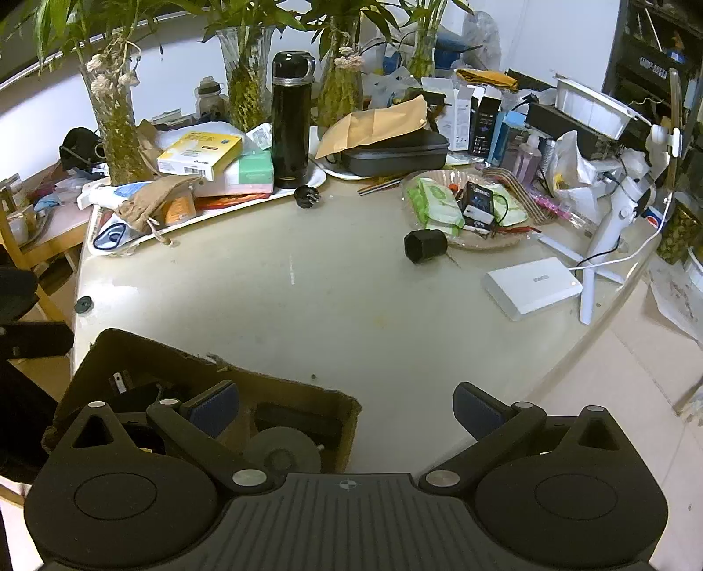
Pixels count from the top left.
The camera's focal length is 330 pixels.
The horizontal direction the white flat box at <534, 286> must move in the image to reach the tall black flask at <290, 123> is left.
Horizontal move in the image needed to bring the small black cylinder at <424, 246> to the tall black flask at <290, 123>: left.
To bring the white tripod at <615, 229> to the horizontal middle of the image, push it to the left.
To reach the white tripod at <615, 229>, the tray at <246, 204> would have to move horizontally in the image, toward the right.
